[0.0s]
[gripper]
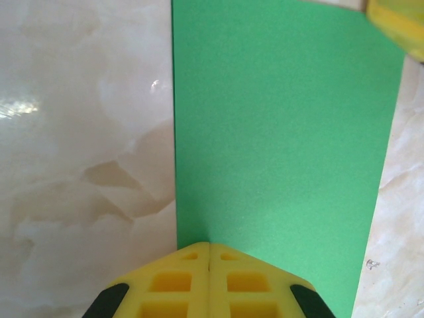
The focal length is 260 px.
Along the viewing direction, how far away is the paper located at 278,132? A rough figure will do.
92 millimetres

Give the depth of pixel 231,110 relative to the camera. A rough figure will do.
83 millimetres

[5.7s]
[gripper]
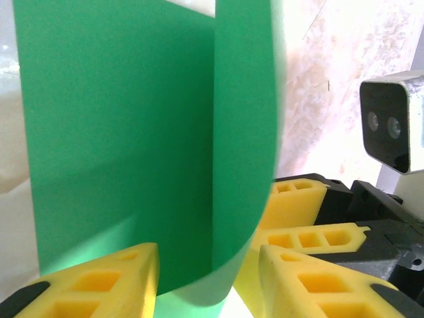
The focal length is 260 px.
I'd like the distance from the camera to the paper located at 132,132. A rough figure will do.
99 millimetres

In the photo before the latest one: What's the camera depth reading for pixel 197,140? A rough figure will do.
81 millimetres

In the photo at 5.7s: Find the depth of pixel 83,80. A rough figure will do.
81 millimetres

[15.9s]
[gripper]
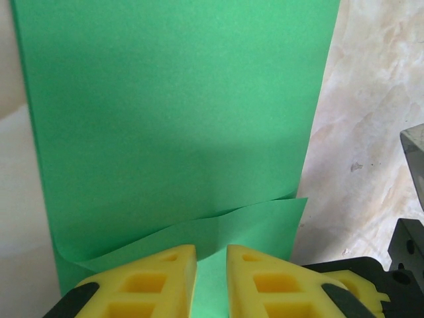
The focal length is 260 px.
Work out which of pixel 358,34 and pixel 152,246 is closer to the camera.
pixel 152,246

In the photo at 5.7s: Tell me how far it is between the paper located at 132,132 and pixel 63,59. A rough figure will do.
33 millimetres

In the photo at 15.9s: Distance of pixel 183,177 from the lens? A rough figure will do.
81 millimetres

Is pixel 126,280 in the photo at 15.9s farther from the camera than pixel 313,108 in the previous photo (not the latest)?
no

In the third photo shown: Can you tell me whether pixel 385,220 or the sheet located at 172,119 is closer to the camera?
the sheet located at 172,119

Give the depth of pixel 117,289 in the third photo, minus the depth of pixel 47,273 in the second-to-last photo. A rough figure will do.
-29 millimetres

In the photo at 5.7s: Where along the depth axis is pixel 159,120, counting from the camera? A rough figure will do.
106 millimetres

